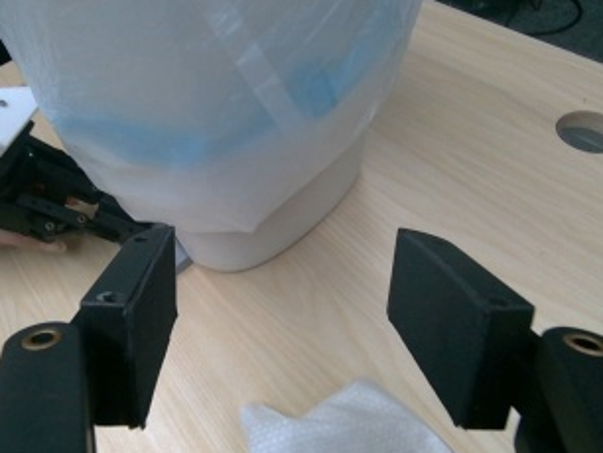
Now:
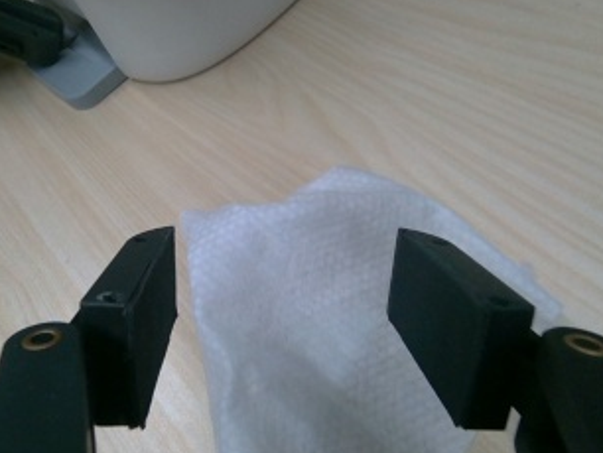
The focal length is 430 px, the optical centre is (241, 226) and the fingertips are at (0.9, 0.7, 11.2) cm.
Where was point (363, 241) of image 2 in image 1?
out of view
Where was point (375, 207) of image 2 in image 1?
[384, 433]
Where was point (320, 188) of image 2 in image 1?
[344, 400]
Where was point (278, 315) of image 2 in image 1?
out of view
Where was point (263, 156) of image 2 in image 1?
[300, 353]
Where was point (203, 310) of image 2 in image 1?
out of view
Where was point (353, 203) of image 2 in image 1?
[369, 428]
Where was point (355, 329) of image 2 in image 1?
out of view
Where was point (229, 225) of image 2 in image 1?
[280, 436]
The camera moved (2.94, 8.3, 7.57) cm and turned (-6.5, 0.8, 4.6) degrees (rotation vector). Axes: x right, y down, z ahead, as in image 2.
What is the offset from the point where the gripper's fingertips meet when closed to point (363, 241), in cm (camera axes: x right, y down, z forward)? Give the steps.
Match in image 1: out of view, so can't triangulate
Depth by eye ≈ 16.3 cm
Right of the camera = (x - centre x) × depth / focal length = (363 - 241) × 16.3 / 430 = 4.6 cm
Down from the camera = (y - centre y) × depth / focal length = (241 - 226) × 16.3 / 430 = 0.6 cm
From the fingertips = (right, down, depth) - fingertips = (4.6, 0.6, 16.3) - (0.9, 0.7, 11.2) = (3.7, -0.1, 5.1) cm
Between the fingers? no
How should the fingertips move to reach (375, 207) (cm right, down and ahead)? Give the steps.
Match in image 1: (384, 433)
Lens distortion: small
Without the rotation = (384, 433) rotated by (6.5, -0.8, -4.6) degrees = (385, 364)
Parallax in y = 364 - 207 = 157 px
Pixels from centre = 364 - 226 = 138 px
Depth = (focal length × move down - pixels from centre × move ahead) / parallax = (430 × 8.3 - 138 × 7.57) / 157 = (3569 - 1044.66) / 157 = 2524.34 / 157 = 16.1 cm
Right of the camera = (x - centre x) × depth / focal length = (375 - 241) × 16.1 / 430 = 5.0 cm
Down from the camera = (y - centre y) × depth / focal length = (207 - 226) × 16.1 / 430 = -0.7 cm
From the fingertips = (right, down, depth) - fingertips = (5.0, -0.7, 16.1) - (0.9, 0.7, 11.2) = (4.1, -1.4, 4.9) cm
Between the fingers? no
